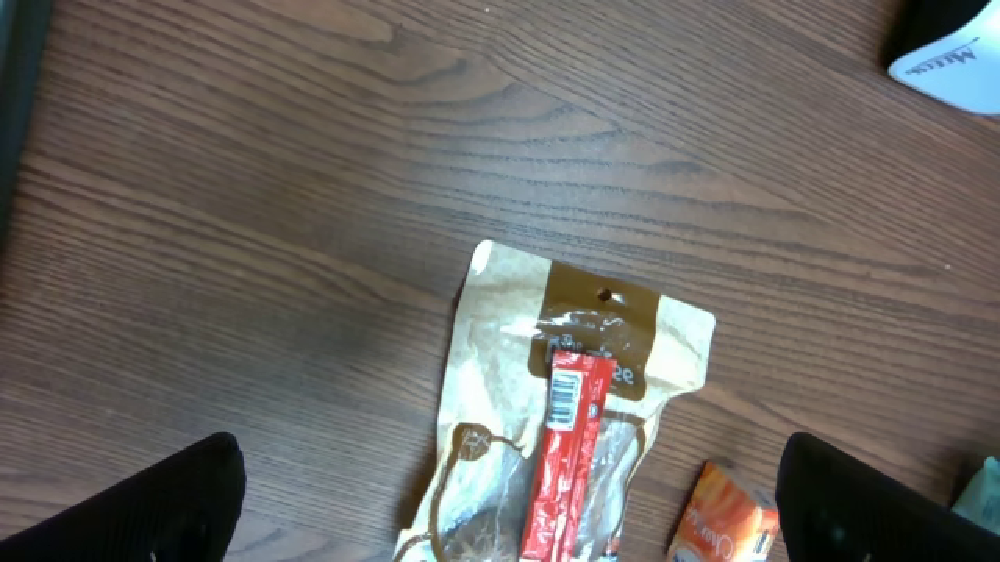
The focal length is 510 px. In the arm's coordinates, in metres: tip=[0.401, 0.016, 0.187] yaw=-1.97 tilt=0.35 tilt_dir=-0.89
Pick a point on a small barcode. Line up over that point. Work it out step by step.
Small barcode: pixel (564, 391)
Spot straight below the gripper: (441, 291)
Error right in the image ≈ 0.061 m
Error up in the image ≈ -0.048 m
Image right, in the arm's axes = (cos(yaw), sin(yaw)) = (cos(-1.97), sin(-1.97)) = (-0.389, -0.921)
Image up, in the arm's axes = (-sin(yaw), cos(yaw)) = (0.921, -0.389)
Move = error right × image right + error up × image up = 0.061 × (-0.389, -0.921) + (-0.048) × (0.921, -0.389) = (-0.068, -0.038) m
Goal = tip + move = (0.401, 0.016) + (-0.068, -0.038) = (0.333, -0.022) m
Length of the move = √((-0.068)² + (-0.038)²) = 0.078 m
Lined up to begin with (within 0.02 m)? 0.078 ≥ 0.02, so no
